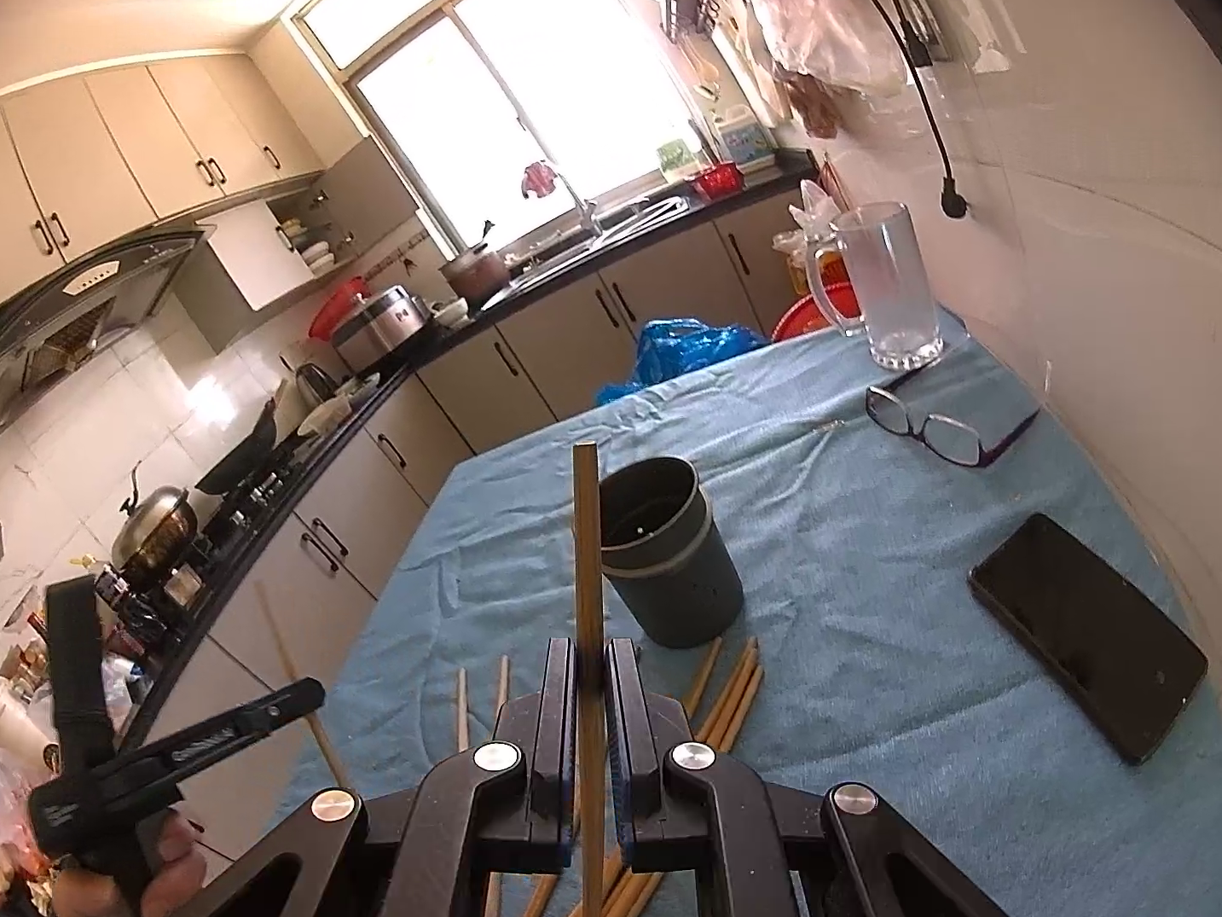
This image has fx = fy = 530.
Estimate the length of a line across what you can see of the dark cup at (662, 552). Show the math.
Physical span ≈ 12.5 cm
Edges: (628, 465), (699, 647)
Apparent span = √((699 − 628)² + (647 − 465)²) = 195 px
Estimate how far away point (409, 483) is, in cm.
154.2
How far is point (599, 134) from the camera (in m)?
1.601
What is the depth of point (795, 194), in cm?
113.9
